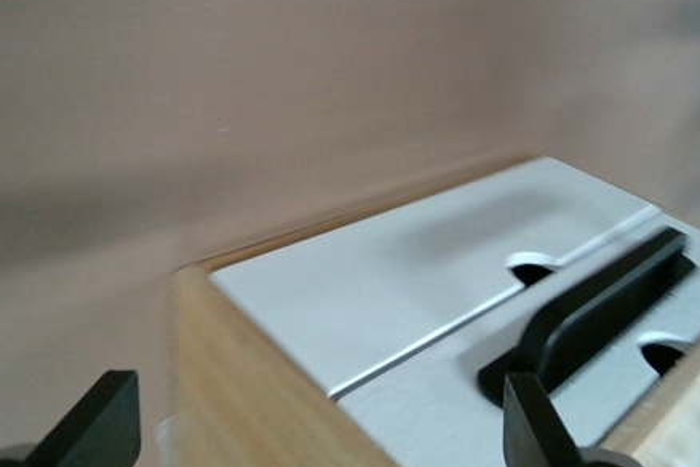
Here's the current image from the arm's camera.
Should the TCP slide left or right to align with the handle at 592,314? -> Right.
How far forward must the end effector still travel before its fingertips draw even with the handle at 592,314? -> 123 mm.
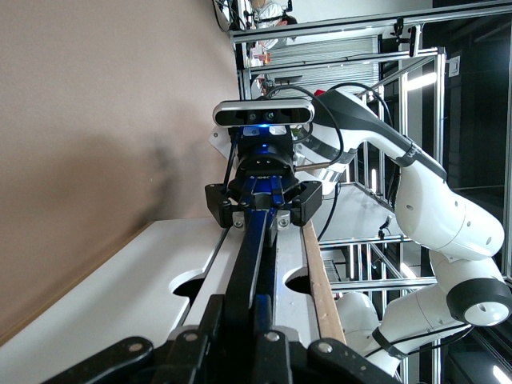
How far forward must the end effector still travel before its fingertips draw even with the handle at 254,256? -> 20 mm.
